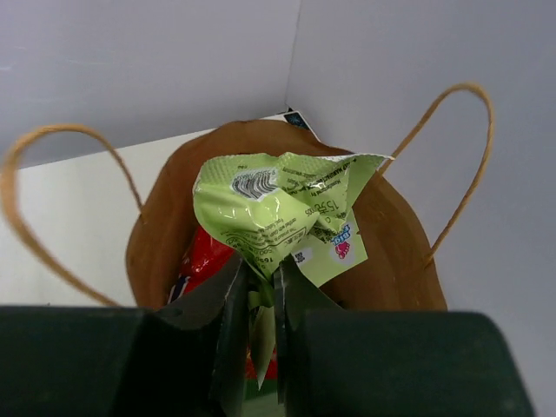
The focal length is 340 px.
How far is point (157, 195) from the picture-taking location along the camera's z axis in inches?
9.35

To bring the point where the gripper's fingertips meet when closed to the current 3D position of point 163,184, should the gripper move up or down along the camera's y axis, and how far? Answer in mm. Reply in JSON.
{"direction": "up", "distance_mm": 37}

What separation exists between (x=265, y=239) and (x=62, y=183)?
1.844ft

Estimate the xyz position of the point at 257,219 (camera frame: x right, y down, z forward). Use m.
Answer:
(-0.006, 0.002, 0.098)

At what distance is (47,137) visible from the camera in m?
0.564

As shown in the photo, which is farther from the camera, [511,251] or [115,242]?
[115,242]

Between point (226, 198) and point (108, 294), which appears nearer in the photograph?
point (226, 198)

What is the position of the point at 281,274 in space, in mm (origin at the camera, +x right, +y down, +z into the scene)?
(1, 19, 105)

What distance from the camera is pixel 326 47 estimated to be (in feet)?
1.847

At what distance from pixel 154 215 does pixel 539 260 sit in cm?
38.6

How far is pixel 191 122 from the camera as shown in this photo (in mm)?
674

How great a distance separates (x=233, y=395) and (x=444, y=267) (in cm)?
47.6

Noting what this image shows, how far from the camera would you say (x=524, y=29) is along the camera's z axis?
12.09 inches

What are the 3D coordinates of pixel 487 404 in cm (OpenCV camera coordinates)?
(1.8, 1.6, 2.8)

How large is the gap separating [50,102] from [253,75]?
34.4 cm

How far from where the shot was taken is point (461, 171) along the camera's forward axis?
1.349 ft

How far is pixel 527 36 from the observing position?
0.306 m

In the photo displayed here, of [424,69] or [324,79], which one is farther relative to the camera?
[324,79]

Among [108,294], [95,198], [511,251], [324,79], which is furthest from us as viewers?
[324,79]

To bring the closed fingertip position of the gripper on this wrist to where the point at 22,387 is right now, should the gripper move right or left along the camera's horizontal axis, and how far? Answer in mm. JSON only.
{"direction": "left", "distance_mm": 16}

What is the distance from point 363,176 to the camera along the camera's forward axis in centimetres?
12.2

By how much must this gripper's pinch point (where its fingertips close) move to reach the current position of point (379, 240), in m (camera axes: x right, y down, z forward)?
(0.091, 0.006, 0.138)

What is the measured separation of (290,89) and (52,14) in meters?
0.415

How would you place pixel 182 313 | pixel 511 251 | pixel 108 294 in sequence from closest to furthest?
pixel 182 313, pixel 511 251, pixel 108 294

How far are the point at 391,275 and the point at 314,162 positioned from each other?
0.191 m

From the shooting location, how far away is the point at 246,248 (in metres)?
0.106

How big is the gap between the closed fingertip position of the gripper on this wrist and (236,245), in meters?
0.043
